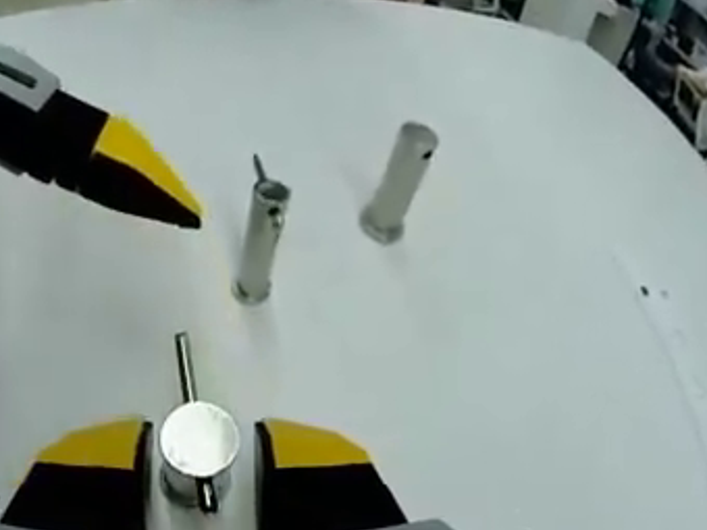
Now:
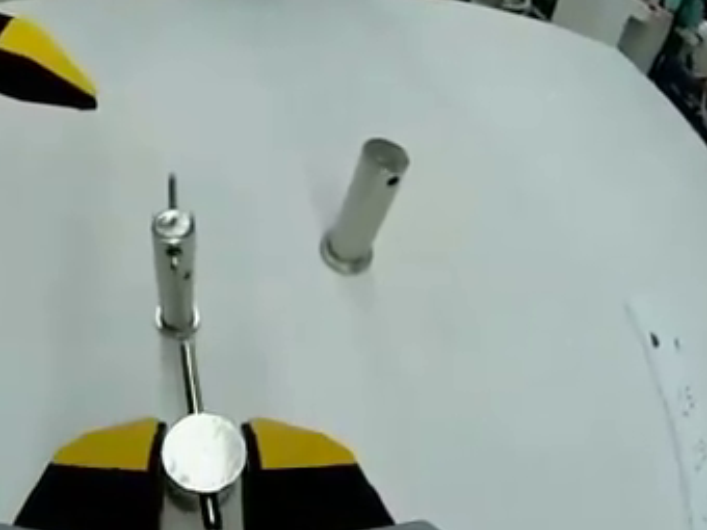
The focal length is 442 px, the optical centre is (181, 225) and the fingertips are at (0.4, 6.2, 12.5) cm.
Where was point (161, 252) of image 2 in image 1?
[260, 215]
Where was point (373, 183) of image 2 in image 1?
[410, 158]
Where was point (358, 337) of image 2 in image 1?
[402, 296]
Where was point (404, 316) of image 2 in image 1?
[437, 277]
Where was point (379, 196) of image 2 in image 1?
[414, 170]
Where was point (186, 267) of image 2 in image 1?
[280, 228]
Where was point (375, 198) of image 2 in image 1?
[410, 172]
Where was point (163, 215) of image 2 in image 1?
[262, 184]
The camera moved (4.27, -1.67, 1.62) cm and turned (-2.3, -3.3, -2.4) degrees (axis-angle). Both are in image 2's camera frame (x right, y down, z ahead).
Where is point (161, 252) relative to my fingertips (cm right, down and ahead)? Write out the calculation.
Match in image 1: (260, 215)
Lens distortion: small
Corrected for the turn = (260, 215) rotated by (2.3, 3.3, 2.4) degrees = (287, 201)
Parallax in x = 287 - 161 = 126 px
Pixels from centre = 287 - 181 = 106 px
Depth = (focal length × move right - pixels from centre × move ahead) / parallax = (442 × 4.27 - 106 × 1.62) / 126 = (1887.34 - 171.72) / 126 = 1715.62 / 126 = 13.6 cm
Right of the camera = (x - centre x) × depth / focal length = (161 - 181) × 13.6 / 442 = -0.6 cm
Down from the camera = (y - centre y) × depth / focal length = (252 - 225) × 13.6 / 442 = 0.8 cm
Offset = (right, down, depth) - fingertips = (-0.6, 0.8, 13.6) - (0.4, 6.2, 12.5) = (-1.0, -5.4, 1.1) cm
Between the fingers? no
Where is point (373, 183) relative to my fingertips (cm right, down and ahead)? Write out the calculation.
Match in image 1: (410, 158)
Lens distortion: too large to triangulate
Depth ≈ 15.8 cm
Right of the camera ≈ 7.4 cm
Down from the camera ≈ -1.6 cm
Offset = (right, down, depth) - fingertips = (7.4, -1.6, 15.8) - (0.4, 6.2, 12.5) = (7.0, -7.8, 3.3) cm
Between the fingers? no
